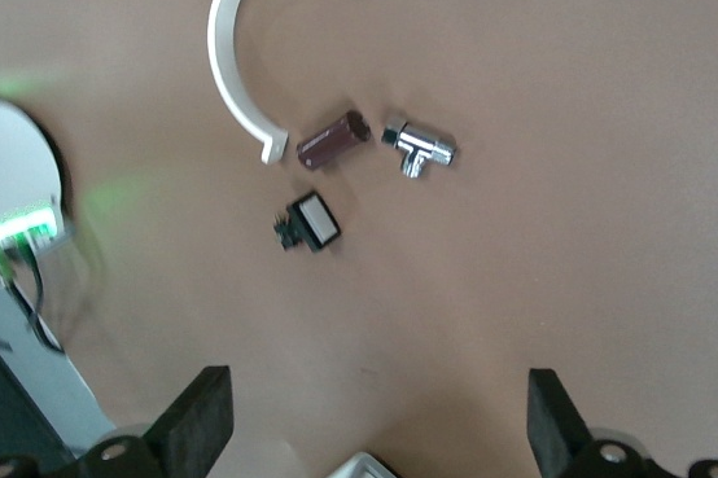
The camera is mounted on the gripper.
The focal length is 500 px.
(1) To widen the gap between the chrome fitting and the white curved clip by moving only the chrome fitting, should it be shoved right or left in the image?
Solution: Right
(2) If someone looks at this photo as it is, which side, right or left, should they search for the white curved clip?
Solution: Left
